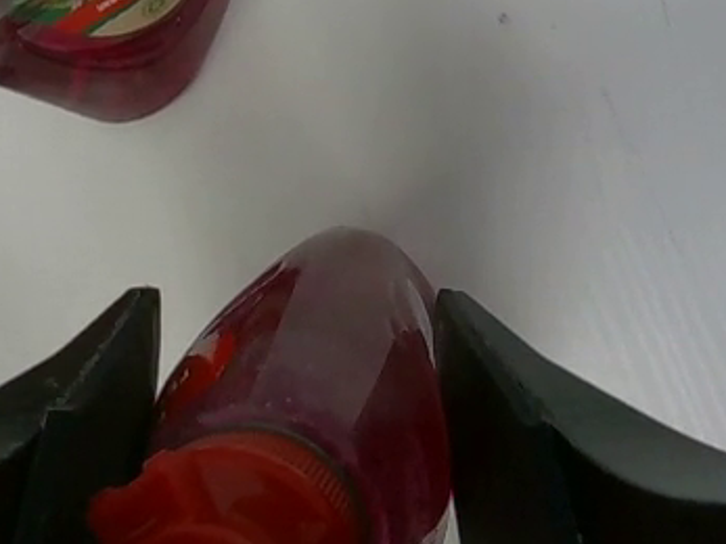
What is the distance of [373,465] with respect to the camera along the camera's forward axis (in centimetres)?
10.5

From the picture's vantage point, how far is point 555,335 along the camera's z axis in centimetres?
27.7

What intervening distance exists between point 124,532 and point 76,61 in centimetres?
19.6

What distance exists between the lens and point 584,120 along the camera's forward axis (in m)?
0.277

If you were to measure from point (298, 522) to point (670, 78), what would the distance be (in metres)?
0.237

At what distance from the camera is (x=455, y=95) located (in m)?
0.282

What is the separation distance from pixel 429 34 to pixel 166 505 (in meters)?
0.232

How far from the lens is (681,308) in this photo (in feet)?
0.895

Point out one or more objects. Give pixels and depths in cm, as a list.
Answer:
- red bottle (304, 394): 10.7 cm

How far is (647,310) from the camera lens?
27.4 centimetres

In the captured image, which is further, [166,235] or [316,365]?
[166,235]

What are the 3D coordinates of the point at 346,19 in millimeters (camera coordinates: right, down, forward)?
(-6, -90, 287)

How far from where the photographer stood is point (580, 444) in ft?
0.270

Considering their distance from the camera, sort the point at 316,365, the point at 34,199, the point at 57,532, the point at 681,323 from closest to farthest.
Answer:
the point at 57,532, the point at 316,365, the point at 681,323, the point at 34,199

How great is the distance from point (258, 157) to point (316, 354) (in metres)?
0.180

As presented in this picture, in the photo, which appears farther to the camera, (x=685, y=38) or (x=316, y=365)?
(x=685, y=38)

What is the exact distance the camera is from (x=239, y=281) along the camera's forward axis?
289 mm

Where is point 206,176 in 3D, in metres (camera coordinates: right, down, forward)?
(-0.057, -0.034, 0.291)
